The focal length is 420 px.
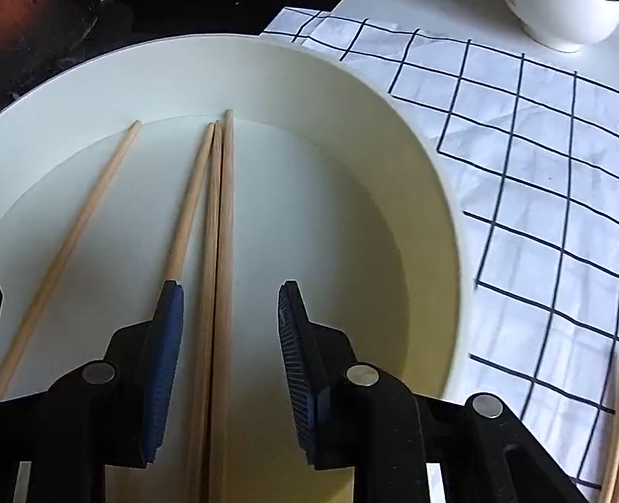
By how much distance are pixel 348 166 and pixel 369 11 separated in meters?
0.243

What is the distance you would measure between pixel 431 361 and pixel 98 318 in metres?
0.160

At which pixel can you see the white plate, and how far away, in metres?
[442,173], 0.147 metres

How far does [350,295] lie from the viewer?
191 millimetres

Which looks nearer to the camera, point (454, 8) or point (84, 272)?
point (84, 272)

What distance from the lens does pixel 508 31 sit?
33.5 centimetres

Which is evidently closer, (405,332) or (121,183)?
(405,332)

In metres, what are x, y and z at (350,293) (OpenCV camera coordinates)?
(0.019, 0.020, 0.192)

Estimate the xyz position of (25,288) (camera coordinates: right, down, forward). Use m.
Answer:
(-0.164, 0.027, 0.203)

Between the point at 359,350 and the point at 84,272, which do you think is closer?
the point at 359,350

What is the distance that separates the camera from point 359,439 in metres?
0.074

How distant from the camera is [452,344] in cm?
11.9

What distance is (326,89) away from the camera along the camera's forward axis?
0.658 feet

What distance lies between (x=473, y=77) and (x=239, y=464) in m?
0.301

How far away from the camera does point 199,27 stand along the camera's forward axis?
385 mm

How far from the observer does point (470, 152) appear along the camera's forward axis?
25.9 centimetres

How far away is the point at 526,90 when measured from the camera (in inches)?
10.81

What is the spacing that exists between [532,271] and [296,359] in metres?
0.178
